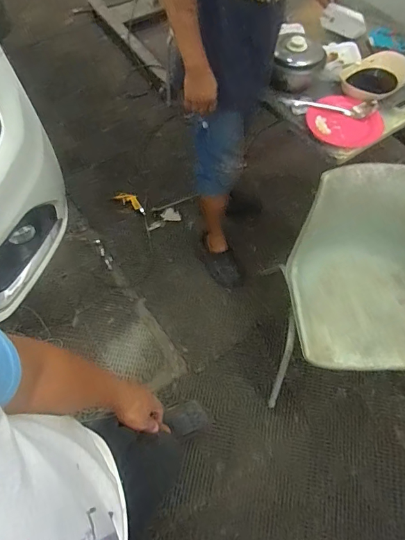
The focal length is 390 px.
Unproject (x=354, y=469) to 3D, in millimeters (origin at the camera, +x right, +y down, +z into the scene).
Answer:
(532, 698, 1386)

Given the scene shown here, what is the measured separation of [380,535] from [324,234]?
1.008 metres

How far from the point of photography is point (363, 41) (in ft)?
4.942

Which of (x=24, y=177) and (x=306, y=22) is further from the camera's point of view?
(x=306, y=22)

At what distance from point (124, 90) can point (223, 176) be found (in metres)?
1.341

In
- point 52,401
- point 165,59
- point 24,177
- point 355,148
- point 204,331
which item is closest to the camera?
point 52,401

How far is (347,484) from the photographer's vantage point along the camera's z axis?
4.481ft

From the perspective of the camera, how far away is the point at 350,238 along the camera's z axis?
1.337m

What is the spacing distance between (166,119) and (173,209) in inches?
23.99

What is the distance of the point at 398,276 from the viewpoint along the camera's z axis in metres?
1.343

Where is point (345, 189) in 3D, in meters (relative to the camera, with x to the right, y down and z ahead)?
(0.442, -0.249, 1.224)

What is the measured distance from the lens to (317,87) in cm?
143.2

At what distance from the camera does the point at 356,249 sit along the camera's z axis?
135.5cm

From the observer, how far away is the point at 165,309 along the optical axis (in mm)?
1674

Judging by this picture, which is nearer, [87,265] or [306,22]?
[306,22]

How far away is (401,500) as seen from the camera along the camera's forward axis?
52.46 inches

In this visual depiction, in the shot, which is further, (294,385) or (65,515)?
(294,385)

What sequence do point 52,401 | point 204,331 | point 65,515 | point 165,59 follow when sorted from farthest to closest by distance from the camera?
point 165,59
point 204,331
point 52,401
point 65,515

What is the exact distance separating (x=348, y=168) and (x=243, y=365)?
0.810m

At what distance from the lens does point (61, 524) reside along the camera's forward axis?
29.1 cm

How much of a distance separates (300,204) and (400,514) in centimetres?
123.1

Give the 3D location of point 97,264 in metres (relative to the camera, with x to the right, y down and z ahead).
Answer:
(-0.478, -0.025, 1.792)

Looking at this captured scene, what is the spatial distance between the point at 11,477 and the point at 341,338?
1.105m
